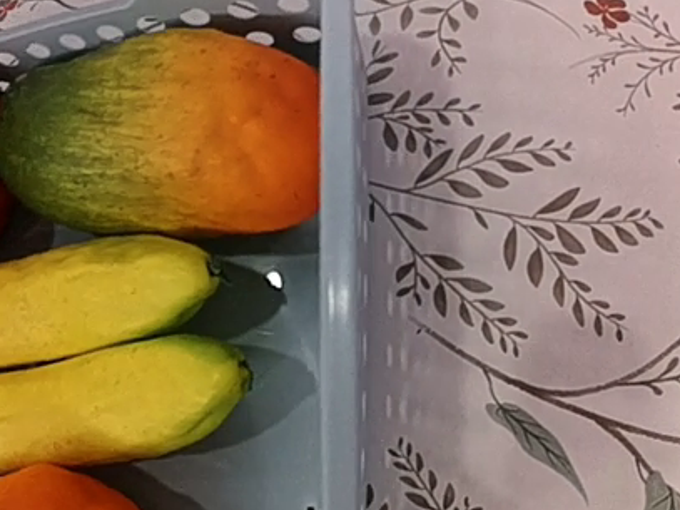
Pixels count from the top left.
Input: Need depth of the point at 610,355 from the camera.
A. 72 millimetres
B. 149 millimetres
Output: B. 149 millimetres
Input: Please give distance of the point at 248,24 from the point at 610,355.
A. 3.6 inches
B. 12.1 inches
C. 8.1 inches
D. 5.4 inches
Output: D. 5.4 inches
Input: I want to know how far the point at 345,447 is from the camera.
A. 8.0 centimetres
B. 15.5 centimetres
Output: A. 8.0 centimetres
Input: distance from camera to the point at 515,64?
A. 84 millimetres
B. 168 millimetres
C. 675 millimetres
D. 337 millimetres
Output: B. 168 millimetres
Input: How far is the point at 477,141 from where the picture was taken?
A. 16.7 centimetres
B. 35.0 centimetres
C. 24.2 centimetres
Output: A. 16.7 centimetres
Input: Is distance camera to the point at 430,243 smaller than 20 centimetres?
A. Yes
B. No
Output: A. Yes
